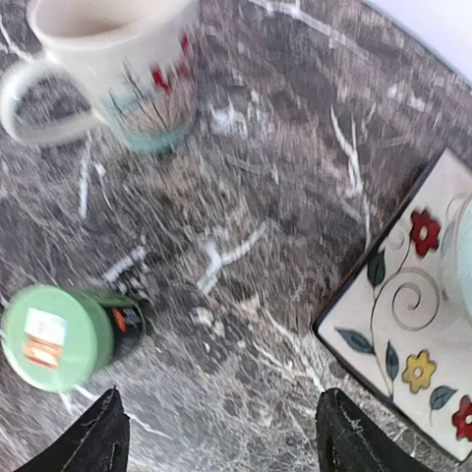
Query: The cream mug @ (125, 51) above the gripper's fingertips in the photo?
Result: yes
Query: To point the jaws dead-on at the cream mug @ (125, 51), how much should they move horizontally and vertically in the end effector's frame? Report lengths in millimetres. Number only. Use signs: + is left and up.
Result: [+46, +106]
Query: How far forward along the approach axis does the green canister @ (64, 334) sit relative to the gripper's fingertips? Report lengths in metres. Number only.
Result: 0.039
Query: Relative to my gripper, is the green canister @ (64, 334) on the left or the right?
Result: left
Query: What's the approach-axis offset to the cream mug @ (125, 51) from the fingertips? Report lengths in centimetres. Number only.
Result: 10.0
